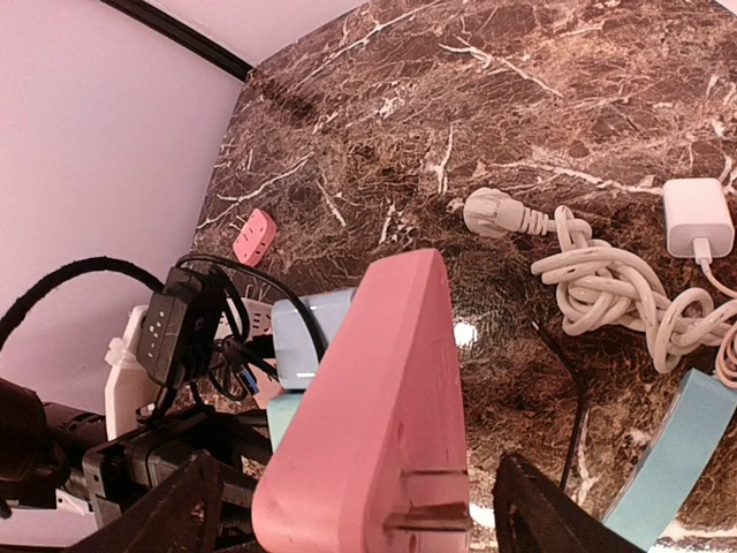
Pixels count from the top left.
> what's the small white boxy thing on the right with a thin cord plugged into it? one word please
charger
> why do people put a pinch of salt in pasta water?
it seasons the pasta from the inside as it cooks.
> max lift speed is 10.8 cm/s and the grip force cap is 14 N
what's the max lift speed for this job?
the max lift speed is 10.8 cm/s.
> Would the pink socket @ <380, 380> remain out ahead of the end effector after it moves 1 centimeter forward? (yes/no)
yes
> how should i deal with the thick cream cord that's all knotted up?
untangle it gently, don't yank
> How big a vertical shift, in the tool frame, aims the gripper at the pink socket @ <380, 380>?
1.5 centimeters up
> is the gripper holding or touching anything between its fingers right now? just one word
unsure
